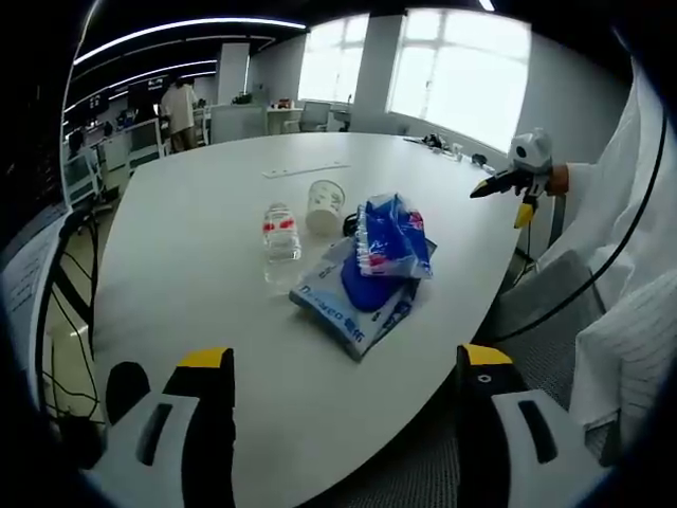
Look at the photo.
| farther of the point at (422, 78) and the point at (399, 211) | The point at (422, 78) |
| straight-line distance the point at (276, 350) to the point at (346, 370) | 7 cm |
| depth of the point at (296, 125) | 289 cm |
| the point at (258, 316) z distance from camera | 24 cm |
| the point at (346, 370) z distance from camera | 20 cm |
